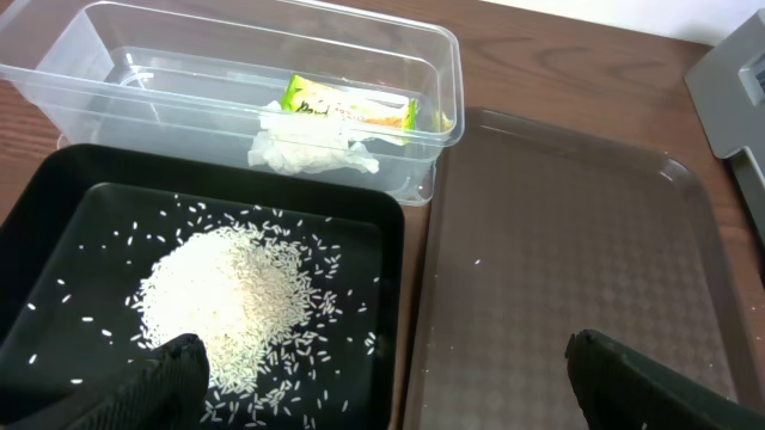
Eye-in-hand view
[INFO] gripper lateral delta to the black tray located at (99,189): left by 23.6 centimeters
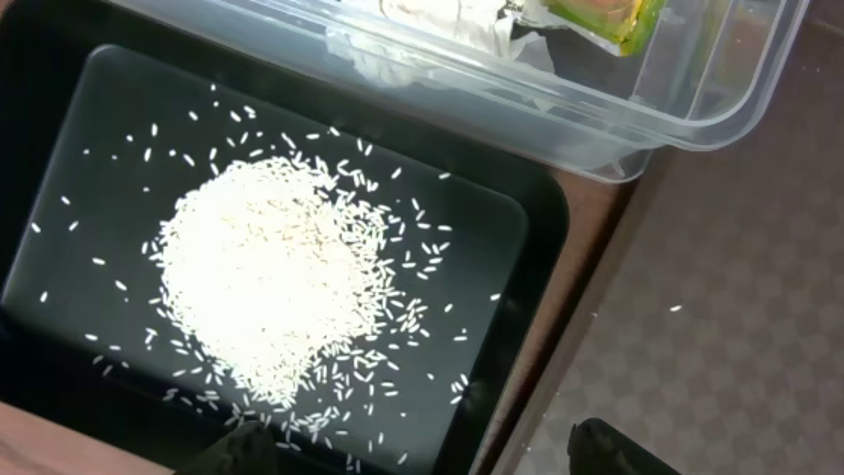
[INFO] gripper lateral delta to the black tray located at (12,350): left by 21.7 centimeters
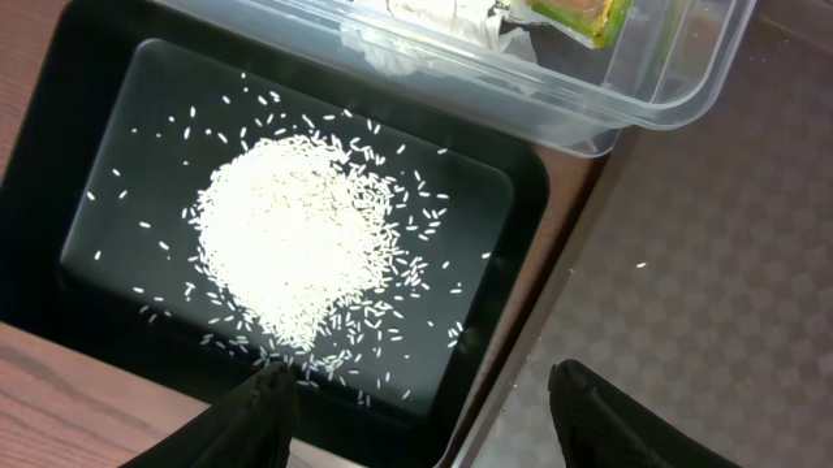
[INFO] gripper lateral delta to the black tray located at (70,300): left by 21.8 centimeters
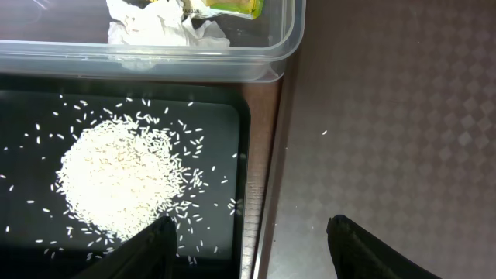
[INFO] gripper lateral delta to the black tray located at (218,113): left by 3.1 centimeters
